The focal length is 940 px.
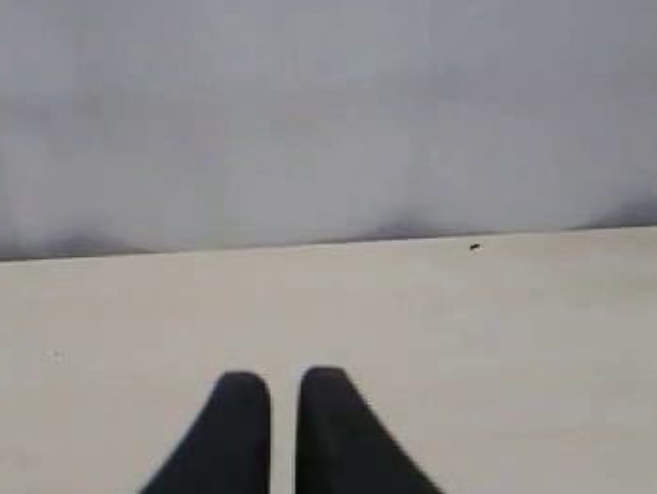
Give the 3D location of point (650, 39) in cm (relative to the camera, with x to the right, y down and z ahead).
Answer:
(18.5, -12.1, 56.1)

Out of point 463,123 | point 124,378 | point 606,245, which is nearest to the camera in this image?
point 124,378

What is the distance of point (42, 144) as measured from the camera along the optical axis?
1.885 feet

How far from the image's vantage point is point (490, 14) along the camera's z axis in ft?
1.777

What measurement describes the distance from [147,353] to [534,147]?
27.4 centimetres

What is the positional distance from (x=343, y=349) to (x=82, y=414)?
15.5 cm

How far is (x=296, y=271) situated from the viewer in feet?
2.013

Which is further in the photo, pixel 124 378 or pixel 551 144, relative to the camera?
pixel 551 144

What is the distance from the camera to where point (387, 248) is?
632 mm

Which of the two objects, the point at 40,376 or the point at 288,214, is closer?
the point at 40,376

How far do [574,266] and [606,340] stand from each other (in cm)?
6.7

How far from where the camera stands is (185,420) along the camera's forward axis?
0.516 meters

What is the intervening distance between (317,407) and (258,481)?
0.017 metres

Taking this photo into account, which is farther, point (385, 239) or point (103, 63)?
point (385, 239)

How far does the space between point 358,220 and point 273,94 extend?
0.114m

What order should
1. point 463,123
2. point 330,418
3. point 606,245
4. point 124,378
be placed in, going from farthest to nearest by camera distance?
point 606,245, point 463,123, point 124,378, point 330,418

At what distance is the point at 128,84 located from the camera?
0.551 m

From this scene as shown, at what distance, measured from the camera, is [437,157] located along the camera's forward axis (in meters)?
0.605

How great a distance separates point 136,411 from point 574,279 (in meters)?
0.285

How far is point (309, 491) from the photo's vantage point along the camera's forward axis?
3.90 inches

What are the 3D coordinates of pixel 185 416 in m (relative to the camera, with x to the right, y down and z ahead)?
(-0.079, 0.094, 0.518)

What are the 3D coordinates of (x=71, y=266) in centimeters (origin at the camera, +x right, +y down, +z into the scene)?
(-17.2, 1.3, 61.8)

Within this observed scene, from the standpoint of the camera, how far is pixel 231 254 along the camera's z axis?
627 millimetres
